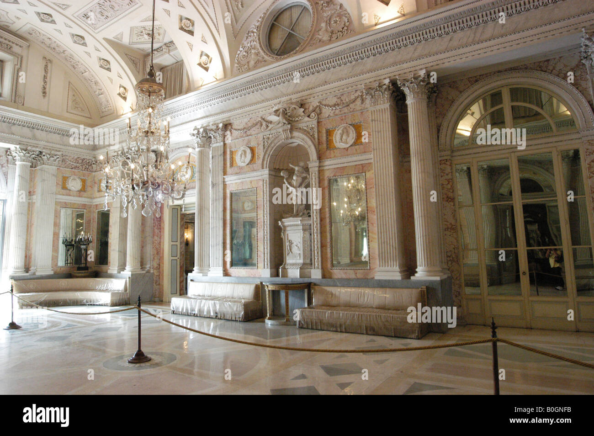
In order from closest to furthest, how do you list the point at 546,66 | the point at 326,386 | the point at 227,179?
the point at 326,386
the point at 546,66
the point at 227,179

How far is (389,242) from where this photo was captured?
676 centimetres

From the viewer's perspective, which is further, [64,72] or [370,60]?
[64,72]

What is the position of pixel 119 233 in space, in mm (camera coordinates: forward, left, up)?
(11422, 5442, -468)

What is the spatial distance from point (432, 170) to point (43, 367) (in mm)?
6620

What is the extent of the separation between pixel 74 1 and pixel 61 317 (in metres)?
7.71

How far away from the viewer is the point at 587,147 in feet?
19.6

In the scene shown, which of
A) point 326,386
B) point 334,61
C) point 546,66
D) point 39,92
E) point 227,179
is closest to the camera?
point 326,386

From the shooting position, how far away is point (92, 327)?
7.24 metres

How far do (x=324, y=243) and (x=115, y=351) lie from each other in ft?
13.6

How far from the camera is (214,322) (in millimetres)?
7531

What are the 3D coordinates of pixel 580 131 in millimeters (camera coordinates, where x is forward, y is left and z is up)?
(6027, -4582, 1390)

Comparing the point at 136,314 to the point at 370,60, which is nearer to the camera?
the point at 370,60

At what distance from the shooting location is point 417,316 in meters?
5.88

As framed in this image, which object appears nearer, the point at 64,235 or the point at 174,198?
the point at 174,198

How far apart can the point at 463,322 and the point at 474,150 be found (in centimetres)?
315

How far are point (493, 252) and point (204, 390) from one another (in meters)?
5.40

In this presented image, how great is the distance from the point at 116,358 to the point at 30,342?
2.10 meters

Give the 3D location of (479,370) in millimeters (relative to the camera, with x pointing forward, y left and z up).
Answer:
(4211, -2063, -1723)

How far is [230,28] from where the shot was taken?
8961 millimetres

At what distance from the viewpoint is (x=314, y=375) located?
418 cm

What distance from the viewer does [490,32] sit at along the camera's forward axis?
618 cm

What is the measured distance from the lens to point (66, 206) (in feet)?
39.0
